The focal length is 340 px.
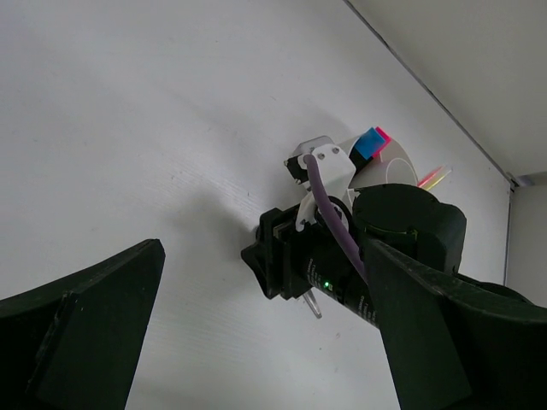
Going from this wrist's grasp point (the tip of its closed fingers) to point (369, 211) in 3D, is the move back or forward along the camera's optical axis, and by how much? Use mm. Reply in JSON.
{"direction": "forward", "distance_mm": 74}

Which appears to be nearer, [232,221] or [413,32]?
[232,221]

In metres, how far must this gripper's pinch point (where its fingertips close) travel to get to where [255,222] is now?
0.278

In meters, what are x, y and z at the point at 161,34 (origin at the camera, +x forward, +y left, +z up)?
(0.391, 0.135, 0.207)

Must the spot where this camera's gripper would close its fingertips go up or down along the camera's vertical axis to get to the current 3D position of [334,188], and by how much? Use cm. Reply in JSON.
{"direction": "up", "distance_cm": 3.5}

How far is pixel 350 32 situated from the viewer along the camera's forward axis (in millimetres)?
589

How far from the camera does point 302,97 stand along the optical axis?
502 mm

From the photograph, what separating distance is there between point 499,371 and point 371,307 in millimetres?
202

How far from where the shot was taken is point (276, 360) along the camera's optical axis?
416mm

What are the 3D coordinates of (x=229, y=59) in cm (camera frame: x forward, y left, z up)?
(43.9, 6.1, 19.9)

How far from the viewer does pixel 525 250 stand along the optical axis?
0.846m

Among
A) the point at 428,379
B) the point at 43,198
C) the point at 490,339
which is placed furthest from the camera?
the point at 43,198

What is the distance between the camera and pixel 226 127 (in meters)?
0.423

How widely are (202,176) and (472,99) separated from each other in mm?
637

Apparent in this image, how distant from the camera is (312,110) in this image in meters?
0.509

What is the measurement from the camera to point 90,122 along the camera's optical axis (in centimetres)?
33.6

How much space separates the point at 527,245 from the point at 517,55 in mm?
492

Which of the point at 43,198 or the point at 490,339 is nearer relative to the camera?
the point at 490,339

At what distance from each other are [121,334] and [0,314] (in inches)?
1.83

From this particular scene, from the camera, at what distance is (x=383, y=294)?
12.5 cm

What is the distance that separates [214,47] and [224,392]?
420mm

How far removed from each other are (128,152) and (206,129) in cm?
9.7

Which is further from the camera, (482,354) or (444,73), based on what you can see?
(444,73)

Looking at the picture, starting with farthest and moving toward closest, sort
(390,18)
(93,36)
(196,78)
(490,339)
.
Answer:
(390,18) → (196,78) → (93,36) → (490,339)

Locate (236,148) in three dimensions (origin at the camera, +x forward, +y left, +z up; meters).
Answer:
(0.426, 0.050, 0.078)

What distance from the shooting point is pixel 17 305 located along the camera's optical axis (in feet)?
0.250

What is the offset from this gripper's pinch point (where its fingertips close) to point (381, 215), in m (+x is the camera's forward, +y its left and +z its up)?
(0.069, -0.075, 0.012)
